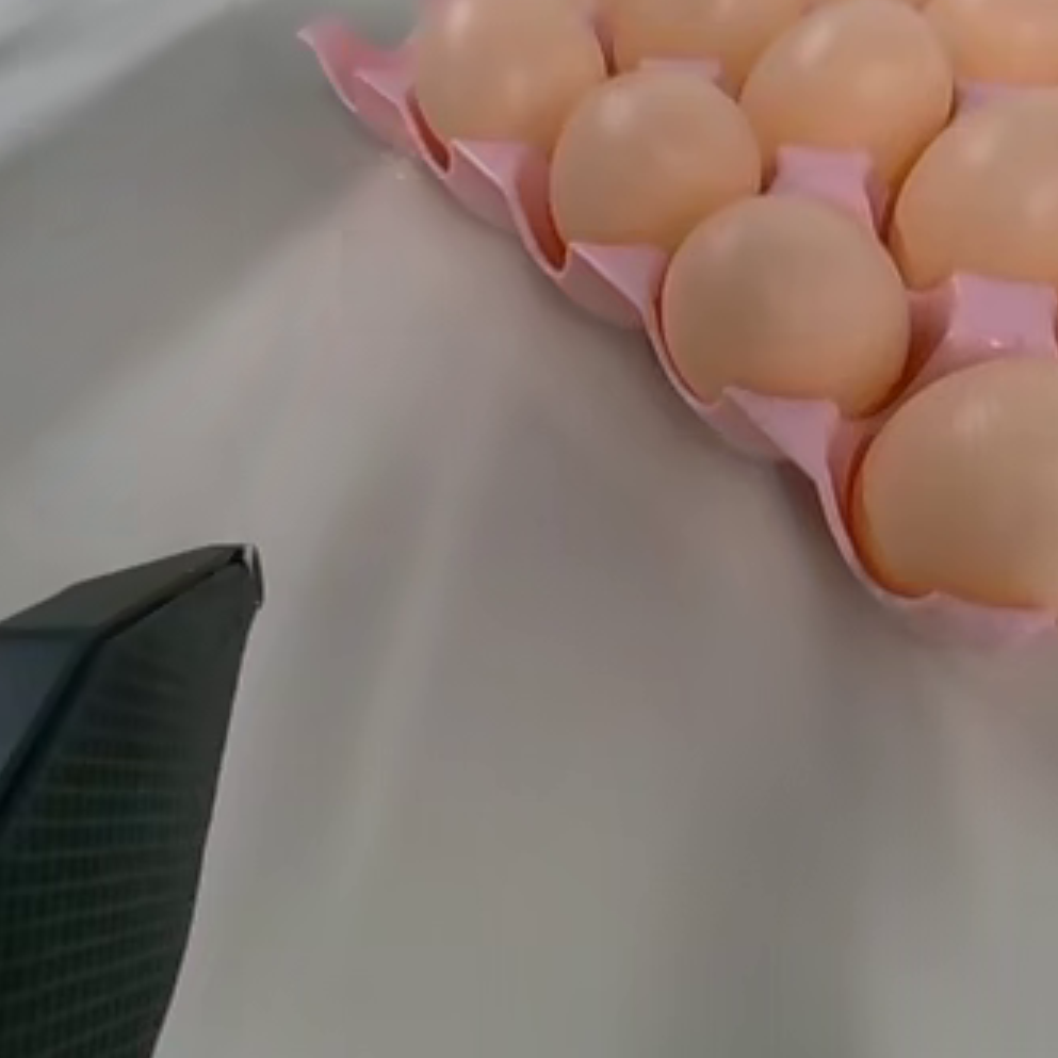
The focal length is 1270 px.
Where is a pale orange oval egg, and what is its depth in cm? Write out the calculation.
Pixel: (1008, 484)
Edges: (998, 606), (1025, 358)
Size in pixels = √((1025 − 998)² + (606 − 358)²) = 249 px
Real size ≈ 3.6 cm
Depth = focal length × real size / size in pixels = 1270 × 3.6 / 249 = 18.4 cm
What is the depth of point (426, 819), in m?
0.184
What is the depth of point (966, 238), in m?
0.212
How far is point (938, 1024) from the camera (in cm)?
15.6
